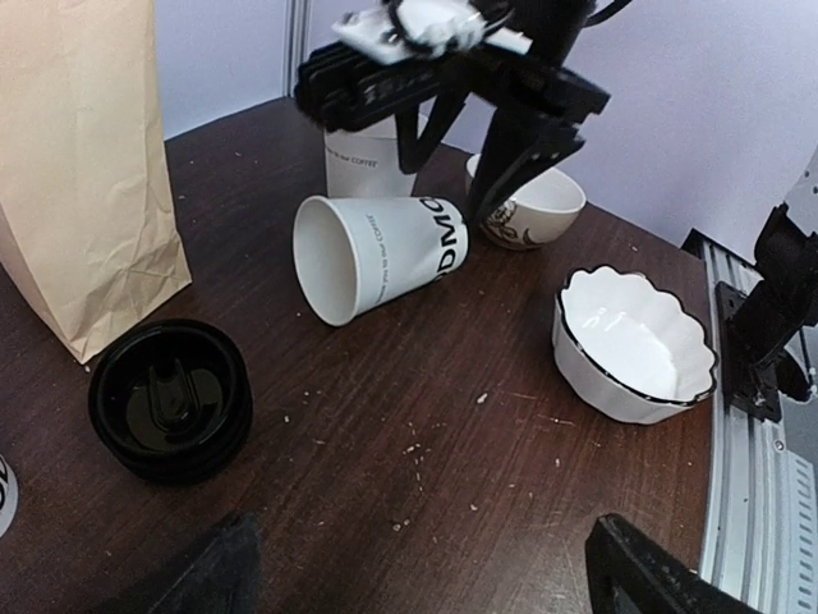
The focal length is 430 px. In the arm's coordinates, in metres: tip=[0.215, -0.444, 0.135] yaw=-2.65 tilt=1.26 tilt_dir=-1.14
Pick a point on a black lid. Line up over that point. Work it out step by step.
Black lid: at (169, 395)
Where the gripper would land: (382, 613)
Gap right in the picture ≈ -0.127 m
Gap up in the picture ≈ 0.089 m
Picture right, in the arm's axes = (cos(yaw), sin(yaw)) = (cos(-2.65), sin(-2.65)) = (-0.882, -0.472)
Picture up, in the arm's axes = (-sin(yaw), cos(yaw)) = (0.472, -0.882)
Move = gap right · picture right + gap up · picture up = -0.127 · (-0.882, -0.472) + 0.089 · (0.472, -0.882) = (0.154, -0.019) m
Target = tip + move = (0.215, -0.444) + (0.154, -0.019) = (0.369, -0.463) m
Length of the move = √(0.154² + (-0.019)²) = 0.155 m
Lined up before the move (within 0.02 m)? 0.155 ≥ 0.02, so no
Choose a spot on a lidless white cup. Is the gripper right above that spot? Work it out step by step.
Lidless white cup: at (364, 252)
Where the gripper would land: (382, 613)
Gap right in the picture ≈ -0.029 m
Gap up in the picture ≈ 0.185 m
Picture right, in the arm's axes = (cos(yaw), sin(yaw)) = (cos(-2.65), sin(-2.65)) = (-0.882, -0.472)
Picture up, in the arm's axes = (-sin(yaw), cos(yaw)) = (0.472, -0.882)
Move = gap right · picture right + gap up · picture up = -0.029 · (-0.882, -0.472) + 0.185 · (0.472, -0.882) = (0.113, -0.149) m
Target = tip + move = (0.215, -0.444) + (0.113, -0.149) = (0.328, -0.593) m
Length of the move = √(0.113² + (-0.149)²) = 0.187 m
Lined up (within 0.02 m)? 0.187 ≥ 0.02, so no
